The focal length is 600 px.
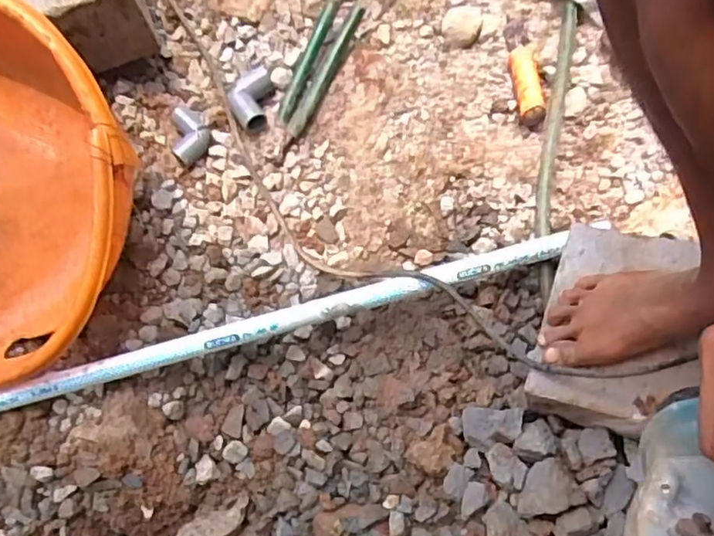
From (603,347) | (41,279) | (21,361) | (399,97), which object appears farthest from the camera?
(399,97)

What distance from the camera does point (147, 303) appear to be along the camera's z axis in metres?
0.79

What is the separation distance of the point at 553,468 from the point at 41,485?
592 millimetres

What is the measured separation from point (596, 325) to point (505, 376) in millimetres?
186

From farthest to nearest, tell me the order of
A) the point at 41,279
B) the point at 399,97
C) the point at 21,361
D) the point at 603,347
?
the point at 399,97
the point at 41,279
the point at 21,361
the point at 603,347

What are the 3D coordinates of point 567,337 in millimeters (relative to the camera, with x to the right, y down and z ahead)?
(214, 73, 592)

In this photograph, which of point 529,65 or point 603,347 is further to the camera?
point 529,65

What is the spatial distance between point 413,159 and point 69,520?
24.19 inches

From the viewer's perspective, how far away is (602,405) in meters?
0.57

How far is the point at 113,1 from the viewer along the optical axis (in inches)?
31.48

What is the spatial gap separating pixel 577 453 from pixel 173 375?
19.32 inches

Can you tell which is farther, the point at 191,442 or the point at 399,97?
the point at 399,97

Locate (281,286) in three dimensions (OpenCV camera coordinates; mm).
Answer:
(-94, 30, 789)

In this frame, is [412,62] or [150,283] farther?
[412,62]

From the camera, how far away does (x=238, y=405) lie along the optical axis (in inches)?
29.13

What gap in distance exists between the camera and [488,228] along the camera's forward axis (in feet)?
2.60

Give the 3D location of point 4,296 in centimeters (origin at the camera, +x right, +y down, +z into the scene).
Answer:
(-42.0, 4.3, 76.1)

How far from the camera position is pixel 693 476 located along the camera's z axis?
32.7cm

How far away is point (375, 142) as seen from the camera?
83.2cm

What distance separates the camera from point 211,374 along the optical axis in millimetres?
760

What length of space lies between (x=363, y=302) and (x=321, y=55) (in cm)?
35.7

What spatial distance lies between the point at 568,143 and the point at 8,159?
673 mm

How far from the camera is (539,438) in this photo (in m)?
0.63
